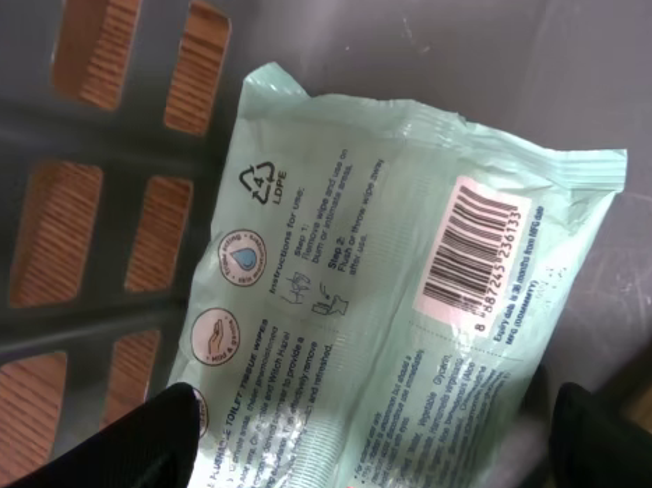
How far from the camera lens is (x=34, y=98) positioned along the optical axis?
0.07m

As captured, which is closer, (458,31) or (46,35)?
(46,35)

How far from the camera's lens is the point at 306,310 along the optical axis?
0.10 metres

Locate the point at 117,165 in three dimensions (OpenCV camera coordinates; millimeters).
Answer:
(-39, -15, 89)

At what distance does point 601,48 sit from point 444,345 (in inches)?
2.74

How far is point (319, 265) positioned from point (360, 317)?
0.01 metres

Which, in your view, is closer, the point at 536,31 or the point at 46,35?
the point at 46,35

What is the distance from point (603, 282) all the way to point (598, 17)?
5.5 cm

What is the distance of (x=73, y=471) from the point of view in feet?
0.21

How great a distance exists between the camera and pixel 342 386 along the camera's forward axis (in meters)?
0.09

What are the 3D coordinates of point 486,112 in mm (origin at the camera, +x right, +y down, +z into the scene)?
(36, -29, 98)

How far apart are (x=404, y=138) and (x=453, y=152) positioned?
0.41 inches

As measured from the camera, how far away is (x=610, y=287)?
0.09 metres

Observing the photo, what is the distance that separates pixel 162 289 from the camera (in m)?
0.11

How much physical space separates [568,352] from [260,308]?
0.07 meters

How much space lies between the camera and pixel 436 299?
87mm

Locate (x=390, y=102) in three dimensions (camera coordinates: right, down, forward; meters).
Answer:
(0.014, -0.030, 0.096)

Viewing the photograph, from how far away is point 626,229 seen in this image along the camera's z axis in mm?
89

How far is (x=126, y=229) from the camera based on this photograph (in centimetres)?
9.6

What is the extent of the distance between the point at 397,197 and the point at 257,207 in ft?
0.10

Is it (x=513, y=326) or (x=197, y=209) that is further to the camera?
(x=197, y=209)
